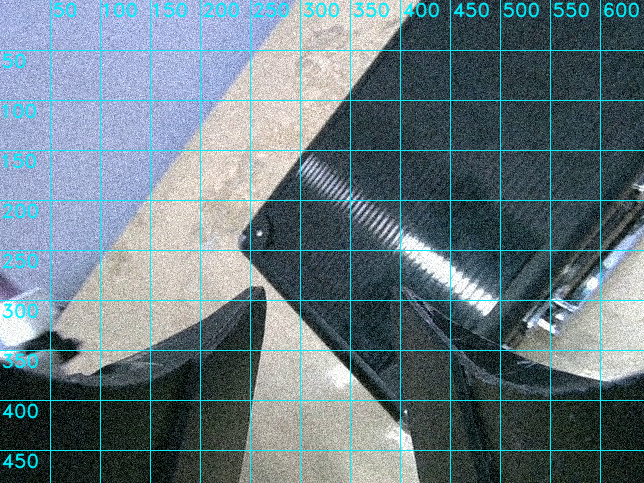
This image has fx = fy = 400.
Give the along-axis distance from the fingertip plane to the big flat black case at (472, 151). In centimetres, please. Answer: Around 12.2cm forward.
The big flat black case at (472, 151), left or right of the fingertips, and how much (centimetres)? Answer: From here, 9.0cm to the right.
